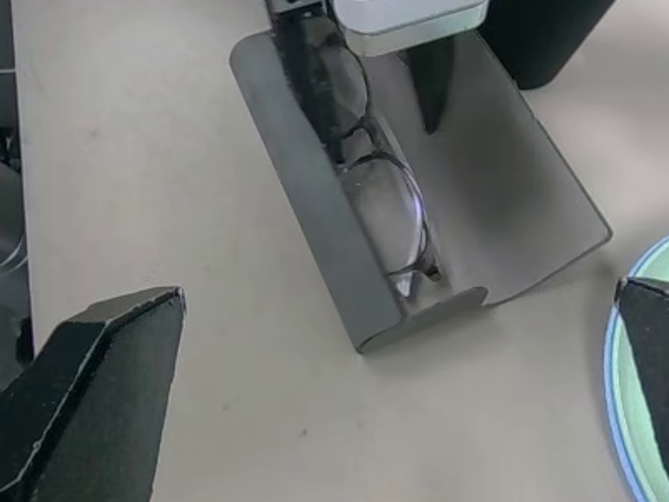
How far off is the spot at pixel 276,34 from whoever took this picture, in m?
approximately 0.240 m
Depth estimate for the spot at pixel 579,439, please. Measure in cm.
approximately 25.8 cm
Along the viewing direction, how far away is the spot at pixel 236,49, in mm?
approximately 293 mm
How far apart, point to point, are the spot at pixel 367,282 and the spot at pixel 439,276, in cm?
approximately 3.4 cm
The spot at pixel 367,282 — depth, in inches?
approximately 9.9 in
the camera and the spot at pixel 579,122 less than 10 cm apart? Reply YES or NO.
NO
